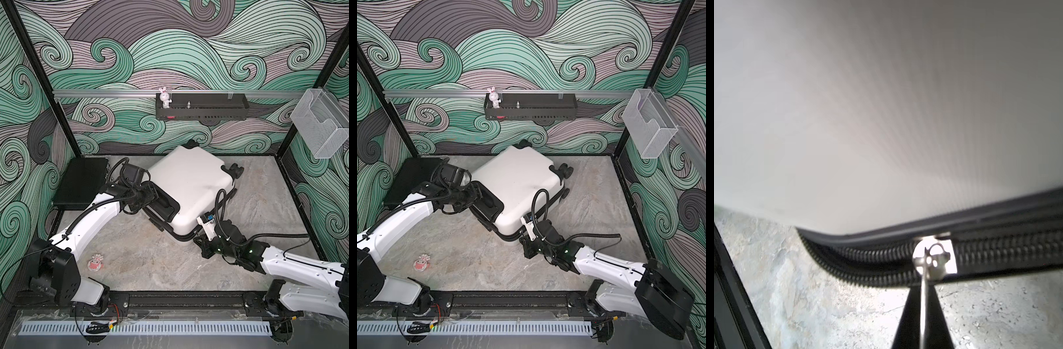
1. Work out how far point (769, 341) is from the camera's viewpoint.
~9.2 inches.
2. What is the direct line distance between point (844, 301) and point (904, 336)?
~6.2 inches.
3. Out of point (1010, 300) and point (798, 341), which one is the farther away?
Point (798, 341).
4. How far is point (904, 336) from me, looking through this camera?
~2.7 inches.
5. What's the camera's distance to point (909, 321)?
~2.9 inches.
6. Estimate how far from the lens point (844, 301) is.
~8.2 inches.
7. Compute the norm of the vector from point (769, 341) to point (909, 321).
~8.9 inches.
